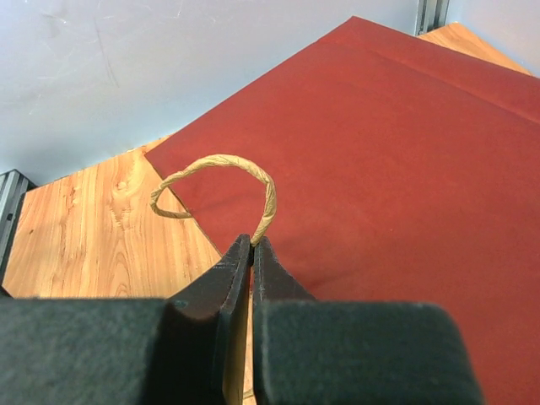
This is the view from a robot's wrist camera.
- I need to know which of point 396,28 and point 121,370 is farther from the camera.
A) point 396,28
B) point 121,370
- A) point 396,28
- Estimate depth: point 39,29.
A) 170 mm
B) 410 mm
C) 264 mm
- B) 410 mm
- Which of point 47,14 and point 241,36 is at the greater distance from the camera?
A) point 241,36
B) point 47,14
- A) point 241,36
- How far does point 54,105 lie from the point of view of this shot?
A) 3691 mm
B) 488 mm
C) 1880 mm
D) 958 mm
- B) 488 mm
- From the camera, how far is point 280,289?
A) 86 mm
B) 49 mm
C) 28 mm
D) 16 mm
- A) 86 mm
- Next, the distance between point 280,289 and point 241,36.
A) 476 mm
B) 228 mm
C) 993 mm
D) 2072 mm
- A) 476 mm
